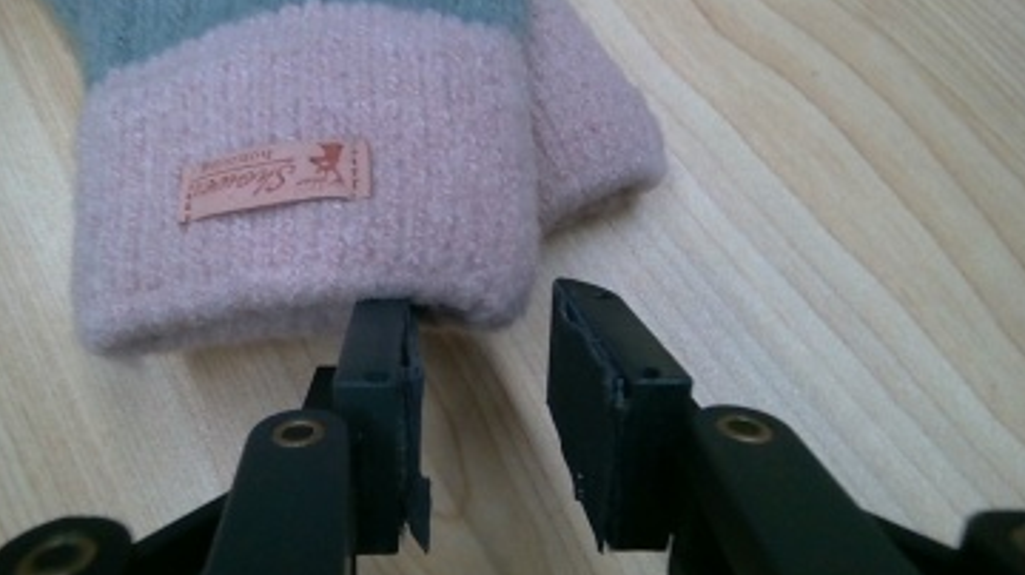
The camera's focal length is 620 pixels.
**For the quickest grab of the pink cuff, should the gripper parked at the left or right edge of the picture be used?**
left

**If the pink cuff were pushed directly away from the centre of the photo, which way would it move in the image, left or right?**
left

